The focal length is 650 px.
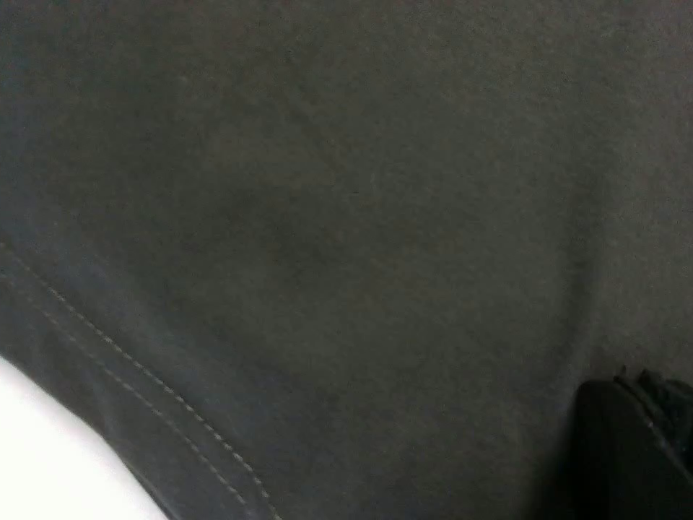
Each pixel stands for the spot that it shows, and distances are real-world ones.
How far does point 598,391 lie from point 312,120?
7.3 cm

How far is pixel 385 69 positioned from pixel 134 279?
6.6cm

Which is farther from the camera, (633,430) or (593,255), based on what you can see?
(593,255)

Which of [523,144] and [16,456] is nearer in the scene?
[523,144]

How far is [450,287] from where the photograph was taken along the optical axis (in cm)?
12.4

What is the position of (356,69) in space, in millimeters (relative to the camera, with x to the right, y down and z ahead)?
(2, -37, 128)

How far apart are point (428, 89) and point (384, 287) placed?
0.129ft

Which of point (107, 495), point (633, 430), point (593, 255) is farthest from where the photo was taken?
point (107, 495)

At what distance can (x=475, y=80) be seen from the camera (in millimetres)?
125

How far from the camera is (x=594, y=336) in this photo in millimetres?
121

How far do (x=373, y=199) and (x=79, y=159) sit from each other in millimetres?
62

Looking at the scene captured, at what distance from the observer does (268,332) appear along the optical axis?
12.8 cm

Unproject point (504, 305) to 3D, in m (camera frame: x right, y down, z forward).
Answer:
(0.030, 0.009, 0.123)

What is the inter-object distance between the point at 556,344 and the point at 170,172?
8.3cm

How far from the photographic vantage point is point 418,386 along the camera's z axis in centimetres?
12.5

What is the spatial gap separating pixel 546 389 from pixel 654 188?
4.4cm

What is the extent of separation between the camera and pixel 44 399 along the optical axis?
0.146 meters

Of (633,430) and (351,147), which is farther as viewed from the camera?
(351,147)

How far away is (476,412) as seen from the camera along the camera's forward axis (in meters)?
0.123

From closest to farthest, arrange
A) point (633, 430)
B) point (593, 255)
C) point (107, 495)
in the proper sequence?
point (633, 430) → point (593, 255) → point (107, 495)

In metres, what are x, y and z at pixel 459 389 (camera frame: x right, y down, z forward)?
(0.022, 0.025, 0.124)

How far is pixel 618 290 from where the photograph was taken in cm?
12.1

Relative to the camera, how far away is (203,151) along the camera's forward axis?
0.131 metres
